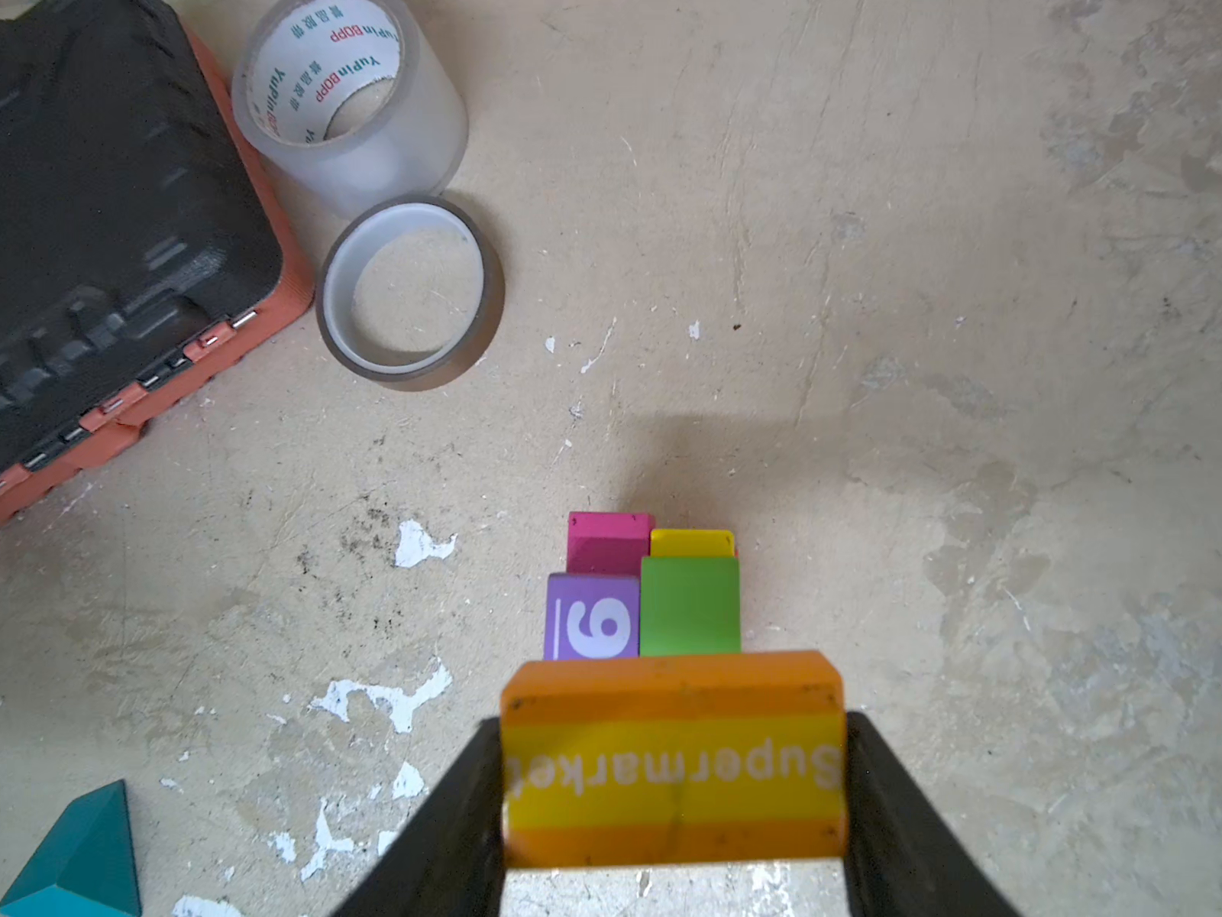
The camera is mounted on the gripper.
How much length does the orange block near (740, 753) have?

approx. 2.2in

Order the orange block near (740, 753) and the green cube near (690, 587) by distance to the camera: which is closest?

the orange block

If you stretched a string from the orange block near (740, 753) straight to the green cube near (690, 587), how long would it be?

approx. 3.0in

